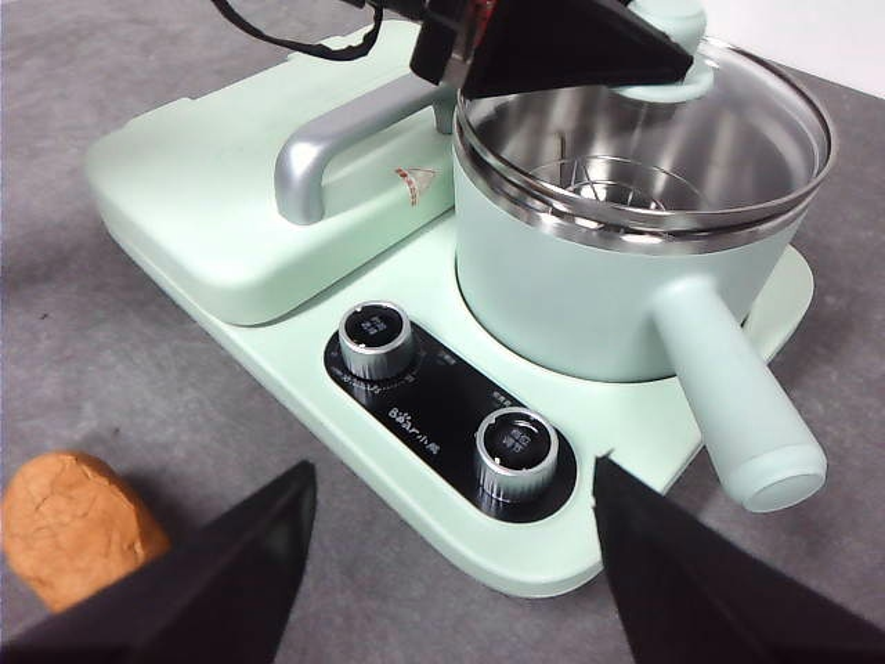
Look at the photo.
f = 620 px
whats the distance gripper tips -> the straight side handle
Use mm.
Around 123 mm.
